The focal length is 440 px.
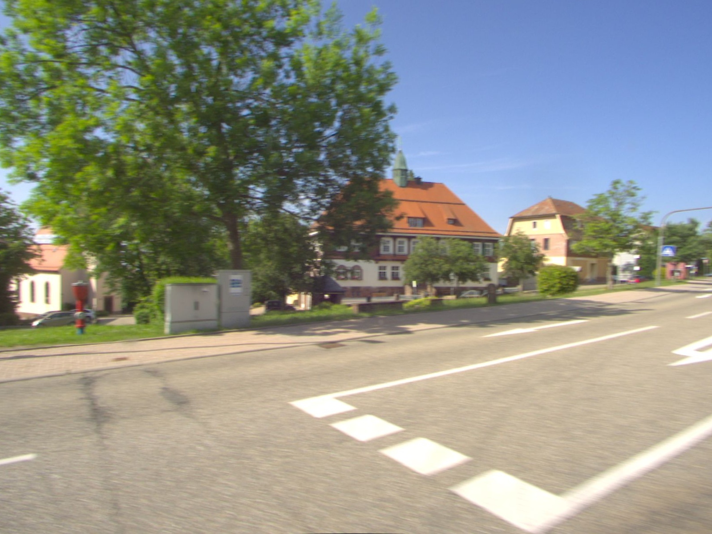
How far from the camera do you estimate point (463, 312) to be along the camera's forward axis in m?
14.5

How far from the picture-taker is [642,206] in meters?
26.3

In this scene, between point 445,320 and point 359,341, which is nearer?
point 359,341

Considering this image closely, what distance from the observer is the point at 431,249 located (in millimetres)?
52266

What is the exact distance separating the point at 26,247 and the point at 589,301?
259 ft

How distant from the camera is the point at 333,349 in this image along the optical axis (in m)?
8.17

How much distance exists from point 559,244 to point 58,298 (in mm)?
83627

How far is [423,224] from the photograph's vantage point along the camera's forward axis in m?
63.7

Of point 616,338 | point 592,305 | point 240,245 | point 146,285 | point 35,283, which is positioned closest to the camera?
point 616,338

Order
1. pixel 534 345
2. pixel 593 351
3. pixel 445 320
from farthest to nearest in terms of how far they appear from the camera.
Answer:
pixel 445 320, pixel 534 345, pixel 593 351

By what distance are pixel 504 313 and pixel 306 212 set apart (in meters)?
7.26

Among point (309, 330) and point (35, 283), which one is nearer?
point (309, 330)

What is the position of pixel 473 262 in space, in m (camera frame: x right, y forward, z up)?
(14.50, 54.08, 0.55)

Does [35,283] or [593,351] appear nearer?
[593,351]

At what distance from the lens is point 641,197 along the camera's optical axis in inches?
1024

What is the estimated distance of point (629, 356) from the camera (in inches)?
289

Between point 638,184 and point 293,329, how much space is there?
2475cm

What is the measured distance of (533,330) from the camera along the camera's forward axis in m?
10.5

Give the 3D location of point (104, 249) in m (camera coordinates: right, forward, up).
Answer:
(-5.55, 9.60, 0.36)

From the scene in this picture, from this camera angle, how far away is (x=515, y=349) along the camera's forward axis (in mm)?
8124

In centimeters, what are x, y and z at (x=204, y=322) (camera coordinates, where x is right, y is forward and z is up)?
(-365, 1043, -129)

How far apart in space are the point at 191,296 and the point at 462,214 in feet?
201

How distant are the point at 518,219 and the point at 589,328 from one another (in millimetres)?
68326
